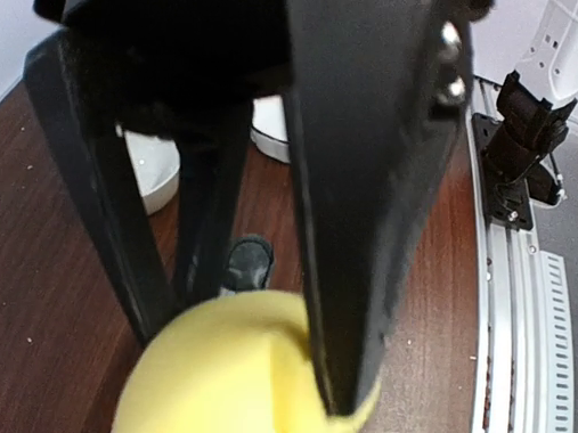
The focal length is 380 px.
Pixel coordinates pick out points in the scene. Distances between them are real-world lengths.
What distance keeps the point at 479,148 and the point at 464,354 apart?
28.3 cm

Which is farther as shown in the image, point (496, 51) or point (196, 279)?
point (496, 51)

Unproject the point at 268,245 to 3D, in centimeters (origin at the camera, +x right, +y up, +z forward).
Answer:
(-1.3, -1.8, 23.5)

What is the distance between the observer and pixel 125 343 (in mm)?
302

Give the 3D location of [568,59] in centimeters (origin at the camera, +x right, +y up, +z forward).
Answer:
(26.0, 14.7, 27.3)

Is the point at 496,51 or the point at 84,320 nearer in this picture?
the point at 84,320

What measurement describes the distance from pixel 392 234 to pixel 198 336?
0.117ft

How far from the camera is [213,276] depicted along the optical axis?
0.327 feet

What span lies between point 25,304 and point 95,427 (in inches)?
5.58

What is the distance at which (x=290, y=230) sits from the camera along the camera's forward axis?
0.383 meters

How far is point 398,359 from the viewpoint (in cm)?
31.6

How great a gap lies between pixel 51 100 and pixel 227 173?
5.3cm

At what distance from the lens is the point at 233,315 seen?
64 mm

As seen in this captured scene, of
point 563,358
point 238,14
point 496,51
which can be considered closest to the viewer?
point 238,14

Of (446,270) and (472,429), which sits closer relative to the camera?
(472,429)

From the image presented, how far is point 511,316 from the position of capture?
1.136ft

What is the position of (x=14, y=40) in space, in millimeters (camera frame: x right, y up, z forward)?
(-459, 303, 486)

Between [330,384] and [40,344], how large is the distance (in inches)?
13.42

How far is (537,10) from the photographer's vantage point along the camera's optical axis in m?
0.465

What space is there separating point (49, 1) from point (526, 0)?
2.116 ft

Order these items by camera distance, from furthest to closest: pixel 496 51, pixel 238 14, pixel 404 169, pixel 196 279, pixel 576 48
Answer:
pixel 496 51 > pixel 576 48 > pixel 196 279 > pixel 238 14 > pixel 404 169

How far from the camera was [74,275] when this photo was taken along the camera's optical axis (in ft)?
1.089

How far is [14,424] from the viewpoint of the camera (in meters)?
0.243
